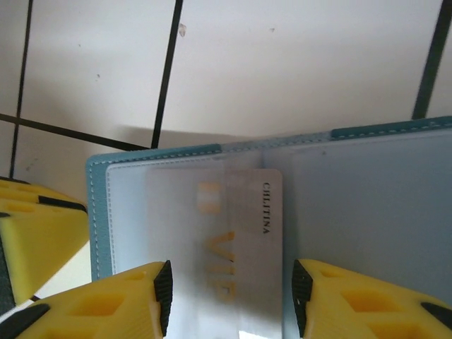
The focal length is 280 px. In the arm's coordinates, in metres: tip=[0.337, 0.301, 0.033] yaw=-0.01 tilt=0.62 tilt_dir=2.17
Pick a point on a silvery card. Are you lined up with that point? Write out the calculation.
Silvery card: at (244, 233)
Spot straight below the gripper: (238, 270)
Error right in the image ≈ 0.002 m
Error up in the image ≈ 0.013 m
Image right, in the arm's axes = (cos(yaw), sin(yaw)) = (cos(-0.01), sin(-0.01)) = (1.000, -0.010)
Image up, in the arm's axes = (-sin(yaw), cos(yaw)) = (0.010, 1.000)
Move = error right × image right + error up × image up = 0.002 × (1.000, -0.010) + 0.013 × (0.010, 1.000) = (0.002, 0.013) m
Goal = tip + move = (0.337, 0.301) + (0.002, 0.013) = (0.339, 0.314) m
Distance to move = √(0.002² + 0.013²) = 0.013 m
Lined up (within 0.02 m)? 0.013 < 0.02, so yes
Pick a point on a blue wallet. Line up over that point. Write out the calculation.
Blue wallet: at (374, 205)
Spot straight below the gripper: (238, 270)
Error right in the image ≈ 0.045 m
Error up in the image ≈ 0.022 m
Image right, in the arm's axes = (cos(yaw), sin(yaw)) = (cos(-0.01), sin(-0.01)) = (1.000, -0.010)
Image up, in the arm's axes = (-sin(yaw), cos(yaw)) = (0.010, 1.000)
Move = error right × image right + error up × image up = 0.045 × (1.000, -0.010) + 0.022 × (0.010, 1.000) = (0.045, 0.022) m
Goal = tip + move = (0.337, 0.301) + (0.045, 0.022) = (0.382, 0.323) m
Distance to move = √(0.045² + 0.022²) = 0.050 m
Already lined up (within 0.02 m)? 0.050 ≥ 0.02, so no
